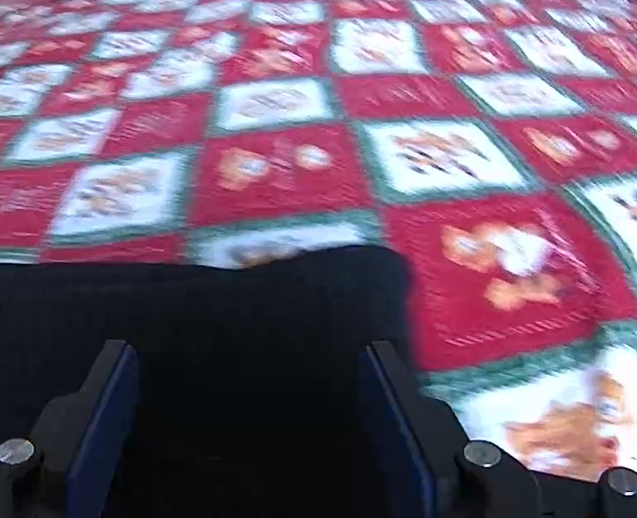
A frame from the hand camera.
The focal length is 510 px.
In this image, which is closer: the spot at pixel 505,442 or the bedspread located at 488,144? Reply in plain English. the spot at pixel 505,442
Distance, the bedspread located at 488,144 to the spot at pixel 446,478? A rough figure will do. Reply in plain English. ~0.25 meters
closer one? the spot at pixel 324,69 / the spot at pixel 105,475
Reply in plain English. The spot at pixel 105,475 is closest.
